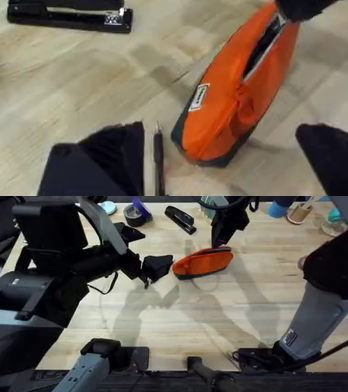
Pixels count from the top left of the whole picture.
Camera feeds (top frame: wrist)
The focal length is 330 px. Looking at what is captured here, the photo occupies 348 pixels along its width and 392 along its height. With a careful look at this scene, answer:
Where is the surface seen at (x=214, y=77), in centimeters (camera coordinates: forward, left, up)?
(39.1, -4.5, 2.4)

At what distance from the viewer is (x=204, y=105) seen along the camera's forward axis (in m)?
0.374

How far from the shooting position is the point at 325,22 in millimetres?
538

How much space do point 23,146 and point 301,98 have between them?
0.364m

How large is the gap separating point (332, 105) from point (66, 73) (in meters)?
0.360

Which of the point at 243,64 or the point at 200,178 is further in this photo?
the point at 200,178

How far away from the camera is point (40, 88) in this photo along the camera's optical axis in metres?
0.435

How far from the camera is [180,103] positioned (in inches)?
17.41

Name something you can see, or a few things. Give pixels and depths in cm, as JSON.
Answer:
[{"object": "thin black pen", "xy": [157, 171], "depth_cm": 38.6}]

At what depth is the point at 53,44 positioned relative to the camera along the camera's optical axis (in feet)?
1.549

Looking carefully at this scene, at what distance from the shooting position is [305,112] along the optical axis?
1.487 feet

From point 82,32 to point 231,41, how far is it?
217 mm

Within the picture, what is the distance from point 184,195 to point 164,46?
215mm

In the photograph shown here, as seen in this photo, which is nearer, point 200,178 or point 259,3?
point 200,178

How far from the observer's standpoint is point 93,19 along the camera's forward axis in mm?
482

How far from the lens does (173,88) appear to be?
17.85 inches

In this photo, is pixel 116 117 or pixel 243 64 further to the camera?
pixel 116 117

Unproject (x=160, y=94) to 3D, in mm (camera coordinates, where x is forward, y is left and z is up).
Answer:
(447, 18, 5)
